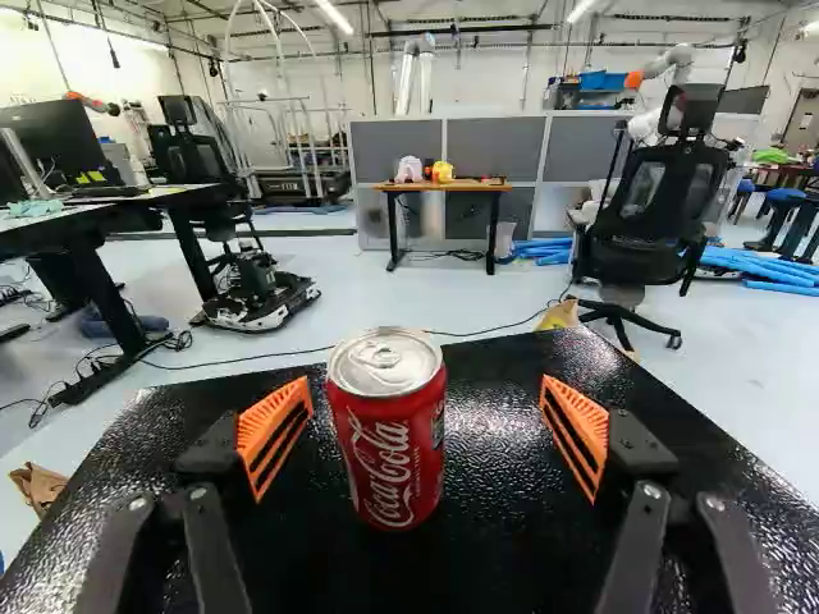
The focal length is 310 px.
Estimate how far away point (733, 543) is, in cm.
8.7
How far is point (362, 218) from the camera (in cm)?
304.4
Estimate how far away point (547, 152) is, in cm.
259.0
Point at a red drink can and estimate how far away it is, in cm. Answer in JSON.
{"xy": [385, 374], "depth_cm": 13.8}
